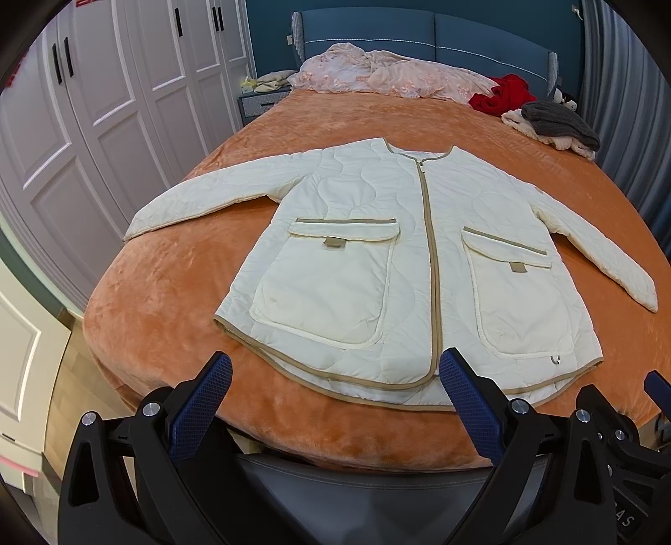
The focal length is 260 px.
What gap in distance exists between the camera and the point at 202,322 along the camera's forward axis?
1.003 feet

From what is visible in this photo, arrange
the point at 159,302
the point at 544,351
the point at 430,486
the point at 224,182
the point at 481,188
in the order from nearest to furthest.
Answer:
the point at 430,486
the point at 544,351
the point at 159,302
the point at 481,188
the point at 224,182

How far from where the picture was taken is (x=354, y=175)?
0.478m

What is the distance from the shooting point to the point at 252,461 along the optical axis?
230 millimetres

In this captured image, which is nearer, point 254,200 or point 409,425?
point 409,425

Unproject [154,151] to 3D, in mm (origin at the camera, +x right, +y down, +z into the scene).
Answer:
(-904, -654, 932)

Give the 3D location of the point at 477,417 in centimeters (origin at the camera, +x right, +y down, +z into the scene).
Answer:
(4.9, 4.7, 7.1)

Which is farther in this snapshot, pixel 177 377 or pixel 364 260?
pixel 364 260

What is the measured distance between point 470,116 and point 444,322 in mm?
1091

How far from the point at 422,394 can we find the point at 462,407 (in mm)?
164

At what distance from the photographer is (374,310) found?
0.939 feet

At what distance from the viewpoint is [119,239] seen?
33.53 inches

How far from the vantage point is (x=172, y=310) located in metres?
0.318

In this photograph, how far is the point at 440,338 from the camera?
260 mm

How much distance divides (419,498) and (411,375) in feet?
0.463

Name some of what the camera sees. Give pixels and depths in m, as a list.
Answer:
- orange bed (168, 302): 0.326 m
- cream jacket (403, 268): 0.325 m

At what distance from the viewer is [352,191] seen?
44.1 centimetres

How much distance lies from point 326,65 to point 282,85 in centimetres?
45.8
